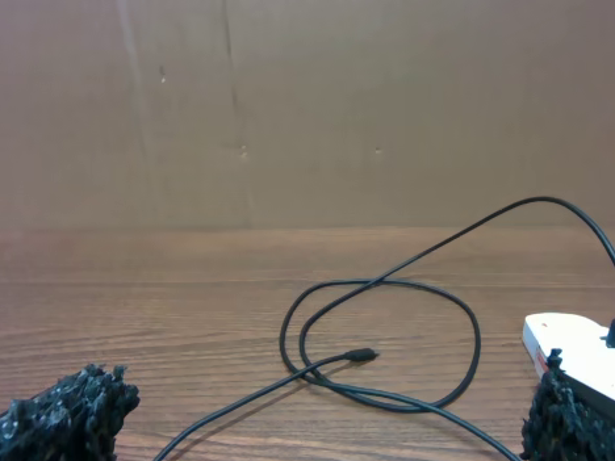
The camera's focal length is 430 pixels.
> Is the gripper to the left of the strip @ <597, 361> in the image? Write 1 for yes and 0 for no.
1
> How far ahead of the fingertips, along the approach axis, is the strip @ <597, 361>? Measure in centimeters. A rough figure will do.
15
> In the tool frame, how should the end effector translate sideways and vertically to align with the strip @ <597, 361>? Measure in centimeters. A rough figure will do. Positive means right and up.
[18, -12]
